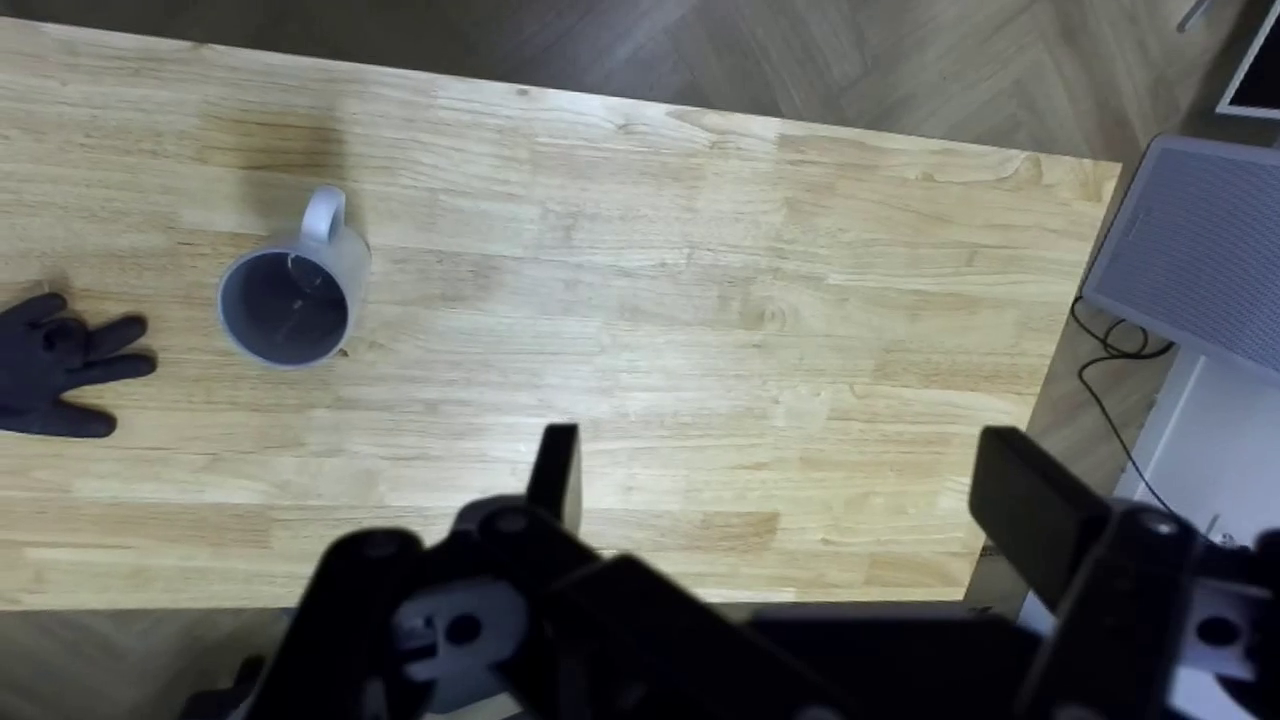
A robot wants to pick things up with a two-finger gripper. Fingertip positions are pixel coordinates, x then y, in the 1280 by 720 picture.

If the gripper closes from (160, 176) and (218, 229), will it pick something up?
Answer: No

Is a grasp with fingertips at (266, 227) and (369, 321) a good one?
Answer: Yes

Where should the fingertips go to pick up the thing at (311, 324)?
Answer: [[257, 234], [361, 327]]

